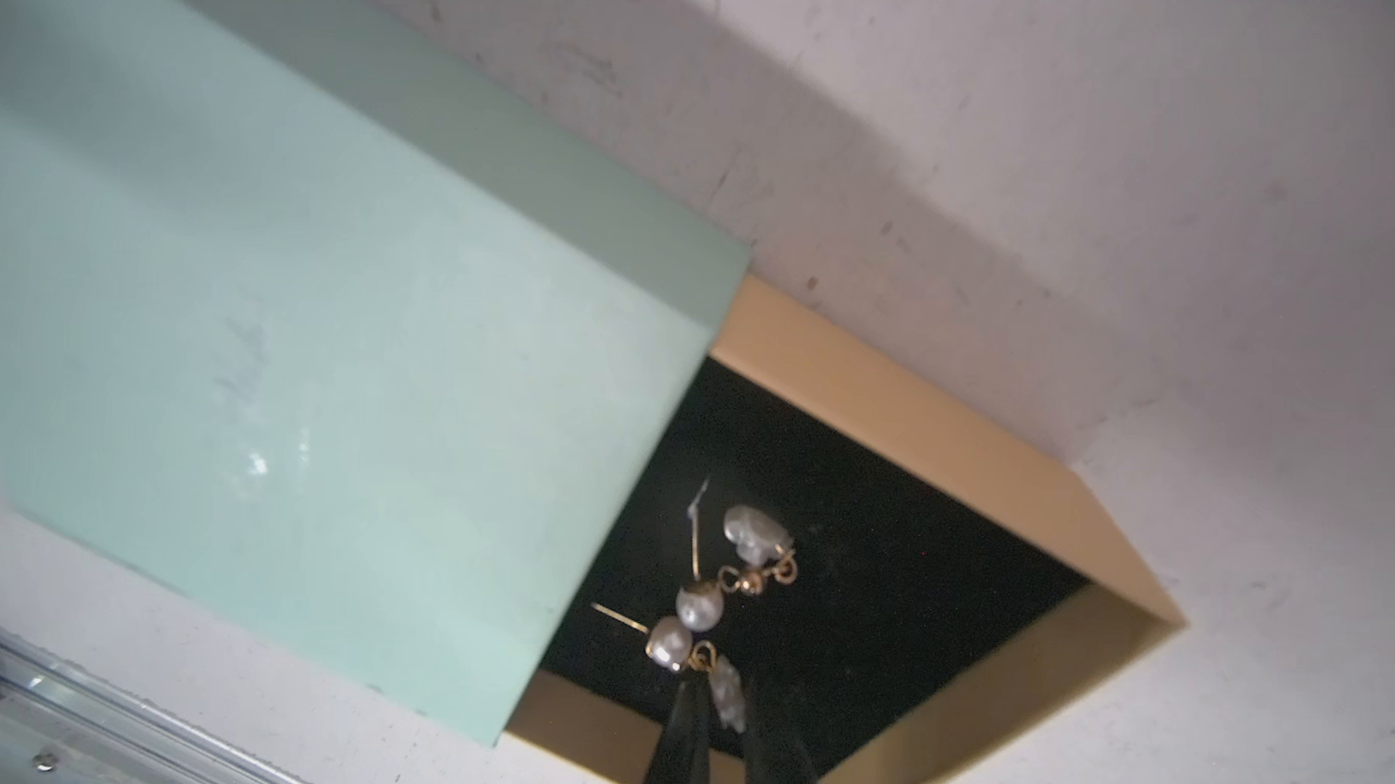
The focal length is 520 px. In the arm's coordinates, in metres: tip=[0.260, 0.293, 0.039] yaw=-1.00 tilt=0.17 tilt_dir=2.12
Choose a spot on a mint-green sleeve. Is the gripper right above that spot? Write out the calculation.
Mint-green sleeve: at (316, 289)
Where the gripper would land: (710, 628)
Offset right in the image: about -0.047 m
Offset up in the image: about 0.071 m
Image right, in the arm's axes = (cos(yaw), sin(yaw)) = (cos(-1.00), sin(-1.00)) = (0.540, -0.841)
Image up, in the arm's axes = (-sin(yaw), cos(yaw)) = (0.841, 0.540)
Move = offset right * image right + offset up * image up = -0.047 * (0.540, -0.841) + 0.071 * (0.841, 0.540) = (0.034, 0.078) m
Target = tip + move = (0.260, 0.293) + (0.034, 0.078) = (0.294, 0.371) m
Distance to move = sqrt(0.034^2 + 0.078^2) = 0.085 m
Lined up (within 0.02 m)? 0.085 >= 0.02, so no
